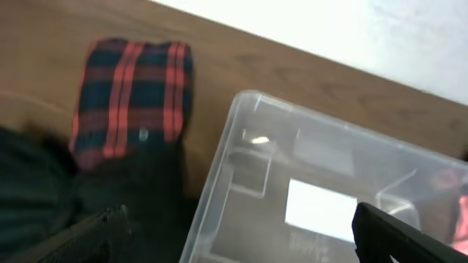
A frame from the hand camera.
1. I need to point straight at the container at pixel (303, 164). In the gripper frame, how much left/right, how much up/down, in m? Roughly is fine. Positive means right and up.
[0.11, -0.15]
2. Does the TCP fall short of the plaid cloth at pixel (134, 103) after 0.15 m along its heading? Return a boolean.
True
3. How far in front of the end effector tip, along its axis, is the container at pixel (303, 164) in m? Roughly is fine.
0.27
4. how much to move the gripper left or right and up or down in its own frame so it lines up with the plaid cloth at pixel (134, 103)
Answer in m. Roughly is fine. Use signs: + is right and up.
[-0.14, -0.04]
